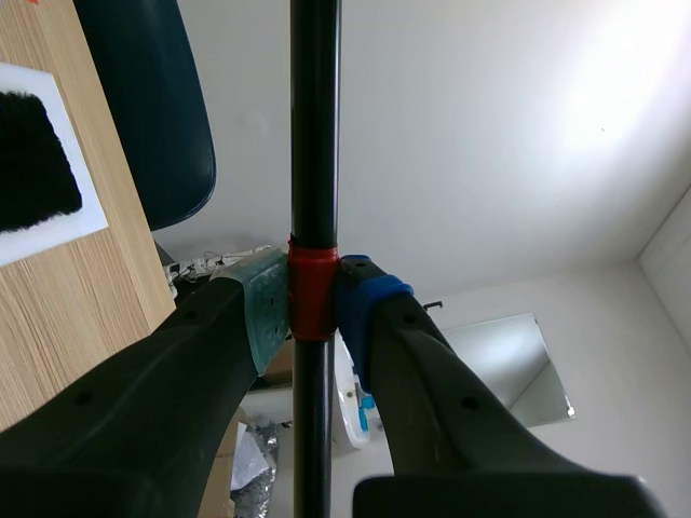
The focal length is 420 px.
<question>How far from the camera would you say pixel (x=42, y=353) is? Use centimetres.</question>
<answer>That's 32.4cm.</answer>
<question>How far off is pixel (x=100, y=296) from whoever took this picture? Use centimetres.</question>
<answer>Pixel (x=100, y=296) sits about 40.4cm away.</answer>
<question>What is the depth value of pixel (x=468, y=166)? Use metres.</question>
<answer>I'd estimate 1.595m.</answer>
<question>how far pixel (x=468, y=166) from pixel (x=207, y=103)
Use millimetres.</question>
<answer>It's about 941mm.</answer>
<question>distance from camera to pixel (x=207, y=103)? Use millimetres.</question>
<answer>About 1278mm from the camera.</answer>
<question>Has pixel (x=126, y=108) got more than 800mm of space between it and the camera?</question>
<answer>nope</answer>
